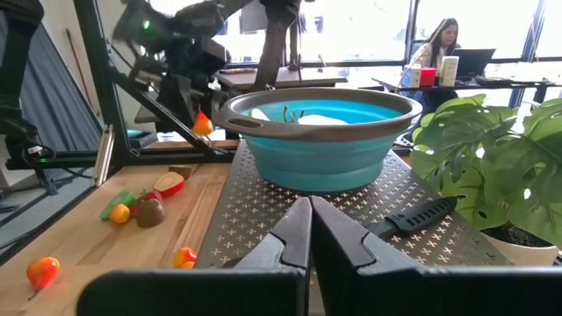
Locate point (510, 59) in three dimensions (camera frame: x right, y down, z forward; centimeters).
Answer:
(270.7, -119.7, 341.1)

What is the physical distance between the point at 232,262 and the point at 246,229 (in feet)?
0.134

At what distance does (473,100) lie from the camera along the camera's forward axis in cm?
29.6

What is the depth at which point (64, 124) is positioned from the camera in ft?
8.771

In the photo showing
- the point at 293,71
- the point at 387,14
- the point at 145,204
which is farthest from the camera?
the point at 387,14

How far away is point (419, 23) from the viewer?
10.914 ft

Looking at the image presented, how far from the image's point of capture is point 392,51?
11.205 ft

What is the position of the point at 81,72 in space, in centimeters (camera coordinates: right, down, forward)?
(-226.0, -94.2, 309.7)

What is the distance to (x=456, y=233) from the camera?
221 mm

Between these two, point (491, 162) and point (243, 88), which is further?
point (243, 88)

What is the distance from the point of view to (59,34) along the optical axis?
9.349 ft

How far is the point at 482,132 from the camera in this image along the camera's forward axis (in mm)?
267

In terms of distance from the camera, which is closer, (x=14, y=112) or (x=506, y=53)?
(x=14, y=112)

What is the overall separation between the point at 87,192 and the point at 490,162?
681 mm

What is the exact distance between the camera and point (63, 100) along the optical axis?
269.0 centimetres

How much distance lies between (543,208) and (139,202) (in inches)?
21.41

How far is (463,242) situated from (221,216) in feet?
0.634
